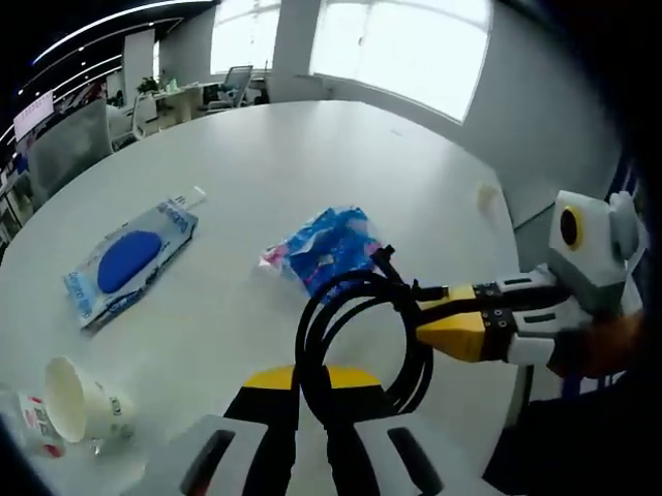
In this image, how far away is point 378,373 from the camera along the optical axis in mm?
193

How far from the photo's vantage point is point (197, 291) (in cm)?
22.2

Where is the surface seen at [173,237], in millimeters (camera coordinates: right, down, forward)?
(-207, -34, 252)

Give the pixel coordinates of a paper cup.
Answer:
(78, 398)

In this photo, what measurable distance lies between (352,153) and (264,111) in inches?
18.96

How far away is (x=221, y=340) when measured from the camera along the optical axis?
7.65 inches

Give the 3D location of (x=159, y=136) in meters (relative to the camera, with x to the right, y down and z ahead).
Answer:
(-0.594, -0.454, 0.534)

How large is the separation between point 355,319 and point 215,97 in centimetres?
280.2

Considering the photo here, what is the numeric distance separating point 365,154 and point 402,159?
0.110 meters

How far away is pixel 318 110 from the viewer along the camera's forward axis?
29.28 inches

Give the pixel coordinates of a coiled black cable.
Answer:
[358,336]

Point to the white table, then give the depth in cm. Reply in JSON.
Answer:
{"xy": [310, 145], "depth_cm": 47.8}

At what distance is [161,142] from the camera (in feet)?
1.633

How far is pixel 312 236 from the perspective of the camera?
24.5cm

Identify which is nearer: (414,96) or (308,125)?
(308,125)

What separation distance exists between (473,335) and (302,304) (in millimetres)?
171

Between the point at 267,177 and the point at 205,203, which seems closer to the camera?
the point at 205,203

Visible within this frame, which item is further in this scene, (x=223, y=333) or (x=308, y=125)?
(x=308, y=125)

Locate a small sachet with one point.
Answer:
(36, 424)

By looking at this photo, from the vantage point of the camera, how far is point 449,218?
0.373 metres

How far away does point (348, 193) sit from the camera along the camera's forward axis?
363 mm
